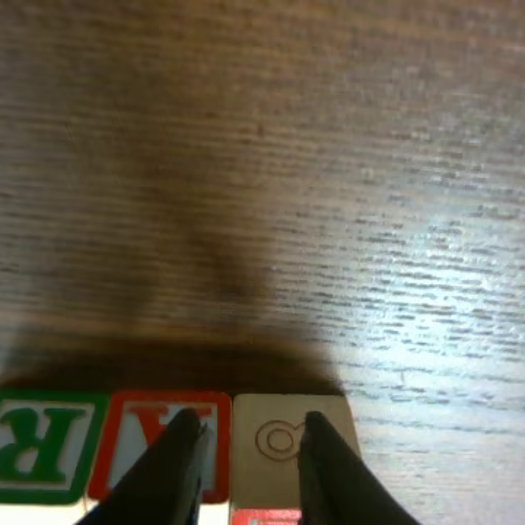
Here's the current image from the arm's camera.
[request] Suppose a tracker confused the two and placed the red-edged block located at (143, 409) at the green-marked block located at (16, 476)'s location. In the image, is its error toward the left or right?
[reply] Left
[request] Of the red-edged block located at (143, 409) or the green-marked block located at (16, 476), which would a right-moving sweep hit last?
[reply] The red-edged block
